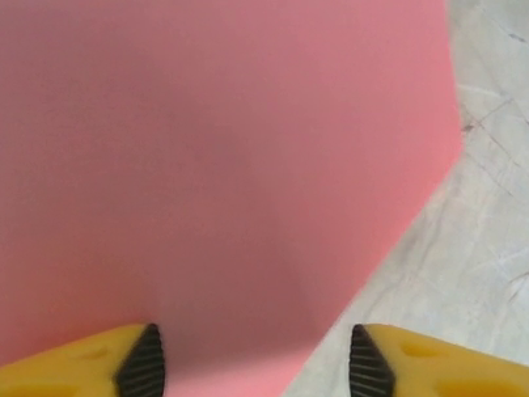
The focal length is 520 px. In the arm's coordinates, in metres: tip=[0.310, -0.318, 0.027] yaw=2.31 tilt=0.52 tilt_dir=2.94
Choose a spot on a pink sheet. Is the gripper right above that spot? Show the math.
Pink sheet: at (147, 79)
Where the gripper would land: (236, 332)
Offset right in the picture ≈ -0.016 m
Offset up in the picture ≈ 0.050 m
Picture right, in the arm's axes = (cos(yaw), sin(yaw)) = (cos(2.31), sin(2.31)) = (-0.674, 0.739)
Picture up, in the arm's axes = (-sin(yaw), cos(yaw)) = (-0.739, -0.674)
Move = offset right × picture right + offset up × picture up = -0.016 × (-0.674, 0.739) + 0.050 × (-0.739, -0.674) = (-0.026, -0.046) m
Target = tip + move = (0.310, -0.318) + (-0.026, -0.046) = (0.284, -0.364) m
Distance to move = √((-0.026)² + (-0.046)²) = 0.053 m
Lined up (within 0.02 m)? 0.053 ≥ 0.02, so no
